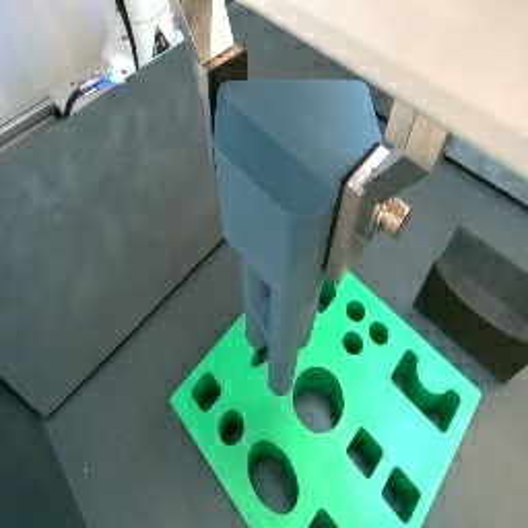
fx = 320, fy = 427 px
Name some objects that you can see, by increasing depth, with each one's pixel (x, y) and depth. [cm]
dark gray panel: [34, 487]; 30.0 cm
green board with holes: [374, 419]; 31.7 cm
dark gray panel: [104, 213]; 34.6 cm
dark gray panel: [126, 458]; 35.9 cm
black curved block: [473, 293]; 42.0 cm
dark gray panel: [273, 52]; 50.9 cm
dark gray panel: [458, 151]; 54.8 cm

